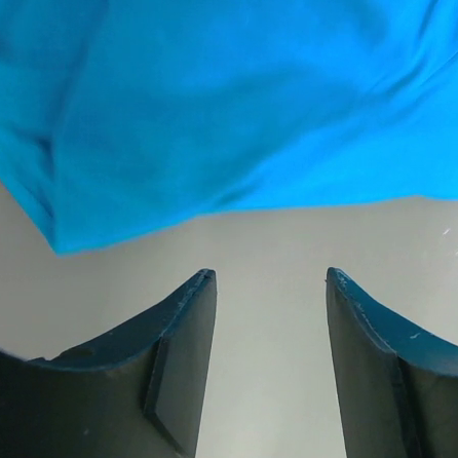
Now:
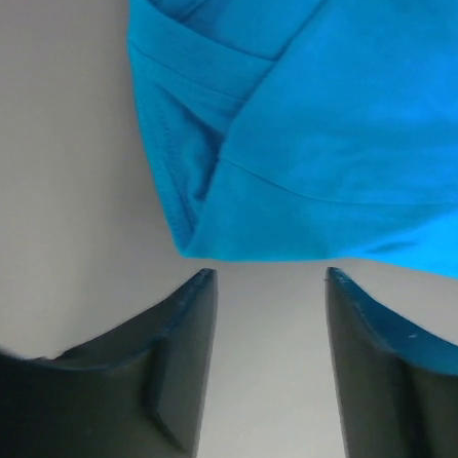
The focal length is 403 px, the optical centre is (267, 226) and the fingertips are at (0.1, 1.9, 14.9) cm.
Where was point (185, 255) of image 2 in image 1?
[59, 253]
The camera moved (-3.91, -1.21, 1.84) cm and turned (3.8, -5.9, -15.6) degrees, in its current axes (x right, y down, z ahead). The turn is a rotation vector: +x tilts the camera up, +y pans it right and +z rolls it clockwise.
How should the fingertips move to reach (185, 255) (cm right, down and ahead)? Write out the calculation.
In image 1: (59, 253)
Lens distortion: small
With the camera's turn undone = (59, 253) rotated by (-3.8, 5.9, 15.6) degrees = (105, 229)
Disparity in x = 105 - 185 = -80 px
Pixels from centre = 105 - 267 = -162 px
Depth = (focal length * move right - pixels from centre * move ahead) / disparity = (403 * (-3.91) - (-162) * 1.84) / (-80) = (-1575.73 - (-298.08)) / (-80) = -1277.65 / (-80) = 16.0 cm
Right of the camera = (x - centre x) * depth / focal length = (185 - 267) * 16.0 / 403 = -3.3 cm
Down from the camera = (y - centre y) * depth / focal length = (255 - 226) * 16.0 / 403 = 1.2 cm
From the fingertips = (right, down, depth) - fingertips = (-3.3, 1.2, 16.0) - (0.1, 1.9, 14.9) = (-3.4, -0.7, 1.1) cm
Would closing now pinch that exact spot? maybe
